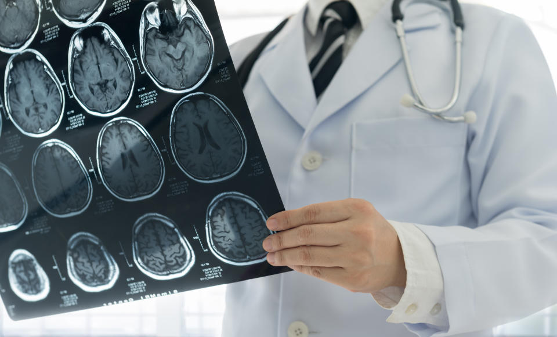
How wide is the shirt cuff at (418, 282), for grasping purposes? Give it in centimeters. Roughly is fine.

7 cm

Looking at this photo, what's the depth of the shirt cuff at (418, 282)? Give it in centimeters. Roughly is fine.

63 cm

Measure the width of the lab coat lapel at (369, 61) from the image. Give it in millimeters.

73 mm

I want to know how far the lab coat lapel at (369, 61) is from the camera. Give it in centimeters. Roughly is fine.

80 cm

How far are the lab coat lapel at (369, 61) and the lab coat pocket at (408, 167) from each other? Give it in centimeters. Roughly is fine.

13 cm

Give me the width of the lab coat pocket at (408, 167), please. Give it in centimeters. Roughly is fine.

12 cm

